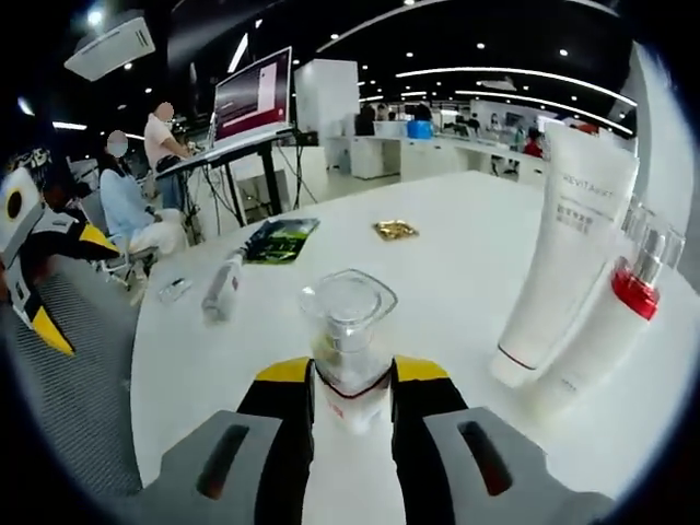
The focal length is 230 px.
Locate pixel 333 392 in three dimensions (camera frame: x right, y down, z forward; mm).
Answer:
(-8, 60, 91)

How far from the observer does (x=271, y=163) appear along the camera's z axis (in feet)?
2.285

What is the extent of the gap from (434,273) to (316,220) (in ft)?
0.844

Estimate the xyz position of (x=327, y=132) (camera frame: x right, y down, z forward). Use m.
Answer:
(-0.479, -2.461, 4.034)

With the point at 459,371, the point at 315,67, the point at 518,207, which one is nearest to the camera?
the point at 459,371

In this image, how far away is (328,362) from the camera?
0.090m

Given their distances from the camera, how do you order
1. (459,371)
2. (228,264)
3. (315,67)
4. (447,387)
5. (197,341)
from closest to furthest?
(447,387)
(459,371)
(197,341)
(228,264)
(315,67)

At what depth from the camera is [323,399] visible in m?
0.154

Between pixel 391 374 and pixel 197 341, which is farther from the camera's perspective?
pixel 197 341

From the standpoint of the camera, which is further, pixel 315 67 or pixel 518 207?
pixel 315 67

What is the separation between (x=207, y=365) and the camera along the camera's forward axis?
0.175m

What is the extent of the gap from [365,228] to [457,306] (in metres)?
0.225

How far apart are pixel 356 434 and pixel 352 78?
17.237ft

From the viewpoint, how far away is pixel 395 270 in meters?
0.293

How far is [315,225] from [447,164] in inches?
97.34

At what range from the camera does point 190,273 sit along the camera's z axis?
0.314m

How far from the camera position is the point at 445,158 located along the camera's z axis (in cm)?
232.9

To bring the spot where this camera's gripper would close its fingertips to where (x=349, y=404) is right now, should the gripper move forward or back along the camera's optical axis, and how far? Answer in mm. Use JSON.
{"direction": "back", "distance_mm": 37}

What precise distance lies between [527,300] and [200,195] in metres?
1.832

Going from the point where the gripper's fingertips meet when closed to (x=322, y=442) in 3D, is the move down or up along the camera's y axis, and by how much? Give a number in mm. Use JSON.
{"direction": "down", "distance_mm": 73}

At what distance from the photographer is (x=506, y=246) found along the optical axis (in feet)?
1.067

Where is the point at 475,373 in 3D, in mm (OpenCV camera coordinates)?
(104, 97, 159)

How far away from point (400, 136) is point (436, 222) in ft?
10.128

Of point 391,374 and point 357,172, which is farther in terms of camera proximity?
point 357,172

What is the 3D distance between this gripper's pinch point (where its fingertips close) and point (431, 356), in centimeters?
8.5

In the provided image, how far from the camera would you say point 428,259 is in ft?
1.018

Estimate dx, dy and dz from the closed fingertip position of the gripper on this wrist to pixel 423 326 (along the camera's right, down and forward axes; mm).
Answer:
(59, 11, 84)
